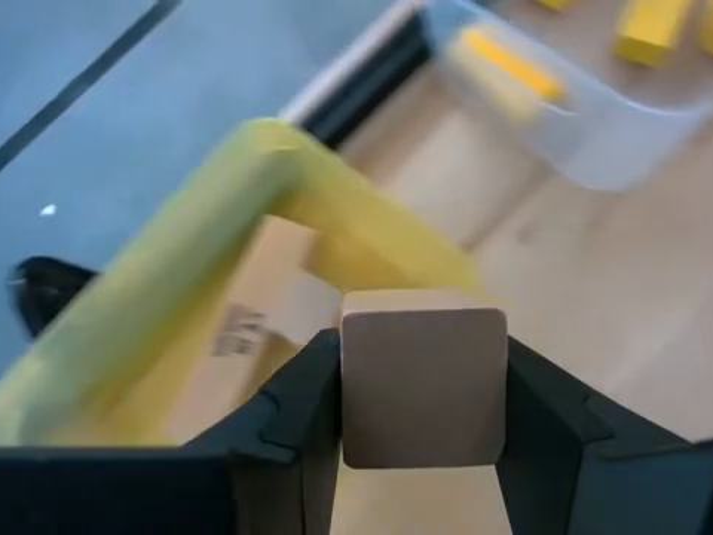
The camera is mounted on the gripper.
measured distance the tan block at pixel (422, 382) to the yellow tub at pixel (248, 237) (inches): 7.3
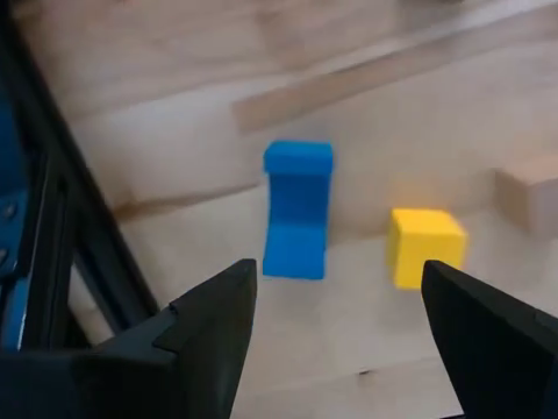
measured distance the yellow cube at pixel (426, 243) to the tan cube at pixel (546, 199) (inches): 2.3
